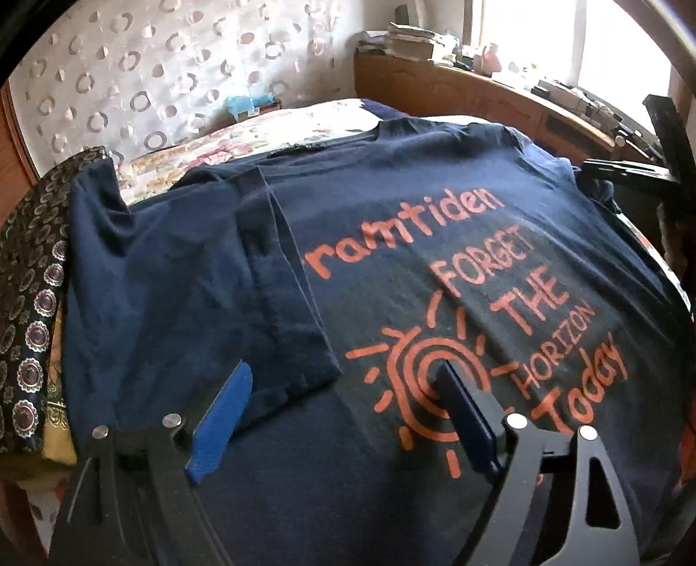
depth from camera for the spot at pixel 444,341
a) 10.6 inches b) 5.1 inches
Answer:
b
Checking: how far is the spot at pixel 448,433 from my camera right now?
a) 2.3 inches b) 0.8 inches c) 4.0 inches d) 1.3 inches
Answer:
c
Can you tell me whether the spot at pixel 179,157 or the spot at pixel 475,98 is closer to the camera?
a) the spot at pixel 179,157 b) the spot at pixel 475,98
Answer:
a
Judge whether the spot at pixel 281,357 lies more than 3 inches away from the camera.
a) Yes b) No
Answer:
a
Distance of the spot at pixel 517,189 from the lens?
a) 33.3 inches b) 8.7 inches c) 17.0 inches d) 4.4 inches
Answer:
b
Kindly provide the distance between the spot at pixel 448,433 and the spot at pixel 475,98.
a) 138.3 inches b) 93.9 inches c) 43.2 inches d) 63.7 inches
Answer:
d
